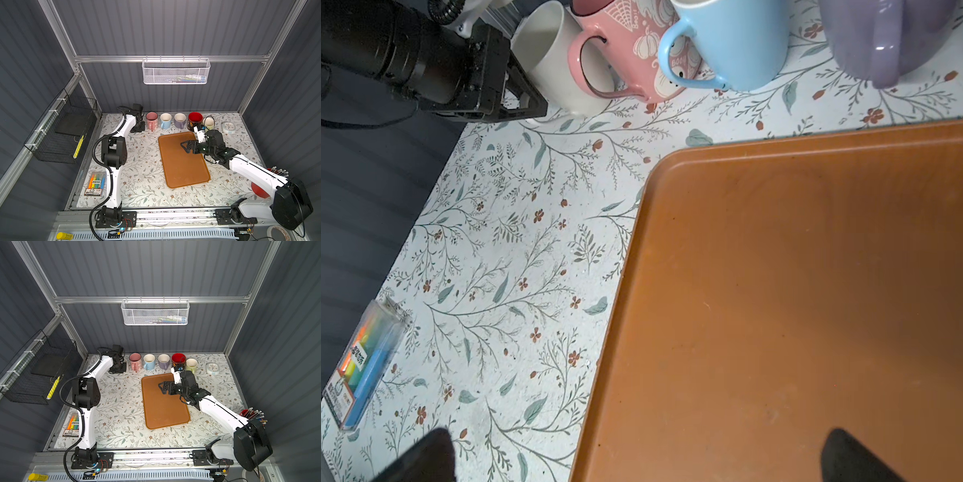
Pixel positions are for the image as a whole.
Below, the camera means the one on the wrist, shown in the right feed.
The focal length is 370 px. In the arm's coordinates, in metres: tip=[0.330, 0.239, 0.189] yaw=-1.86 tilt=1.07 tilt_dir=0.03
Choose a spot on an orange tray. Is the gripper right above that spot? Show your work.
Orange tray: at (842, 287)
Going straight down, the gripper lands at: (778, 455)
Error right in the picture ≈ 0.059 m
Error up in the picture ≈ 0.089 m
Picture right, in the arm's axes = (cos(yaw), sin(yaw)) = (cos(-1.86), sin(-1.86)) = (-0.285, -0.958)
Picture up, in the arm's axes = (-sin(yaw), cos(yaw)) = (0.958, -0.285)
Move = error right × picture right + error up × picture up = 0.059 × (-0.285, -0.958) + 0.089 × (0.958, -0.285) = (0.068, -0.082) m
New position = tip + move = (0.330, 0.239) + (0.068, -0.082) = (0.398, 0.157) m
Distance to move = √(0.068² + (-0.082)²) = 0.107 m
Lined up (within 0.02 m)? 0.107 ≥ 0.02, so no
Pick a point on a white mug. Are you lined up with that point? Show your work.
White mug: at (552, 50)
Going straight down, the gripper lands at: (778, 455)
Error right in the picture ≈ -0.130 m
Error up in the picture ≈ 0.323 m
Picture right, in the arm's axes = (cos(yaw), sin(yaw)) = (cos(-1.86), sin(-1.86)) = (-0.285, -0.958)
Picture up, in the arm's axes = (-sin(yaw), cos(yaw)) = (0.958, -0.285)
Move = error right × picture right + error up × picture up = -0.130 × (-0.285, -0.958) + 0.323 × (0.958, -0.285) = (0.346, 0.032) m
New position = tip + move = (0.330, 0.239) + (0.346, 0.032) = (0.676, 0.271) m
Distance to move = √(0.346² + 0.032²) = 0.347 m
Lined up (within 0.02 m)? 0.347 ≥ 0.02, so no
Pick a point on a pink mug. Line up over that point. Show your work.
Pink mug: at (620, 14)
Going straight down, the gripper lands at: (778, 455)
Error right in the picture ≈ -0.046 m
Error up in the picture ≈ 0.303 m
Picture right, in the arm's axes = (cos(yaw), sin(yaw)) = (cos(-1.86), sin(-1.86)) = (-0.285, -0.958)
Picture up, in the arm's axes = (-sin(yaw), cos(yaw)) = (0.958, -0.285)
Move = error right × picture right + error up × picture up = -0.046 × (-0.285, -0.958) + 0.303 × (0.958, -0.285) = (0.303, -0.042) m
New position = tip + move = (0.330, 0.239) + (0.303, -0.042) = (0.633, 0.197) m
Distance to move = √(0.303² + (-0.042)²) = 0.306 m
Lined up before the move (within 0.02 m)? 0.306 ≥ 0.02, so no
